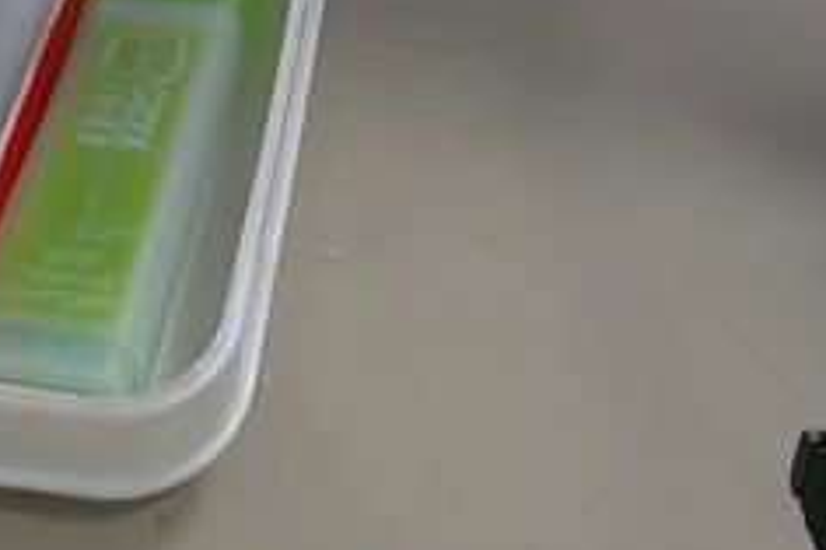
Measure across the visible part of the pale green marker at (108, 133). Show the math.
Actual size: about 2.5 cm
Endpoints: (48, 116), (210, 162)
Size in the image = sqrt((210 - 48)^2 + (162 - 116)^2) = 168 px
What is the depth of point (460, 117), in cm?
22.1
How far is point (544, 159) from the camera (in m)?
0.21
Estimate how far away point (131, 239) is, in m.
0.19
